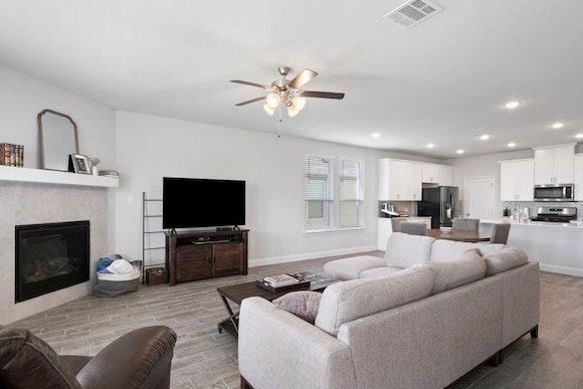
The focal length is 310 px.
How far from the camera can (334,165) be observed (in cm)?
694

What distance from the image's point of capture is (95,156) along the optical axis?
4140mm

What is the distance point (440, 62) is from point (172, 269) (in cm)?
416

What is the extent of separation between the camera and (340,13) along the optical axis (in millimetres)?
2138

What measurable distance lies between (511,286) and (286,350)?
201 cm

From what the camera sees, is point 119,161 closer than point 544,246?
Yes

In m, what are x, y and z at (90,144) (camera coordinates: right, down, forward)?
(-2.67, -0.67, 4.07)

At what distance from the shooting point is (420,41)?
2503 millimetres

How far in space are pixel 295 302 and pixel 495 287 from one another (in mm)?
1558

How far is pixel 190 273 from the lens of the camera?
15.1ft

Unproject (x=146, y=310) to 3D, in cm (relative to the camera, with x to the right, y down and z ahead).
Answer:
(-166, 132, 353)

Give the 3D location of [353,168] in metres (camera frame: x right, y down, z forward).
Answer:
(1.48, -0.63, 7.41)

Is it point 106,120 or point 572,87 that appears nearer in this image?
point 572,87

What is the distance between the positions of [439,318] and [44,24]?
347 cm

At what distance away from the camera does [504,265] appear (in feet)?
8.40

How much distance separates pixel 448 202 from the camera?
7.93 meters

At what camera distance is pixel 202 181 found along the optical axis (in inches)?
192

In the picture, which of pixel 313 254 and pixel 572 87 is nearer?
pixel 572 87

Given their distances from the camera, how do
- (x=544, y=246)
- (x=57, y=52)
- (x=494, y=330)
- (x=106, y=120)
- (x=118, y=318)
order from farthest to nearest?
(x=544, y=246) > (x=106, y=120) > (x=118, y=318) > (x=57, y=52) > (x=494, y=330)

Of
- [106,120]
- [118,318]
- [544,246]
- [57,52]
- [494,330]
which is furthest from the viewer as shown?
[544,246]

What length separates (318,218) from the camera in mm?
6803

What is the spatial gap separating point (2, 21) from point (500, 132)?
692cm

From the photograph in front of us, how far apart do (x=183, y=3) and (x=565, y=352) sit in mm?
4020
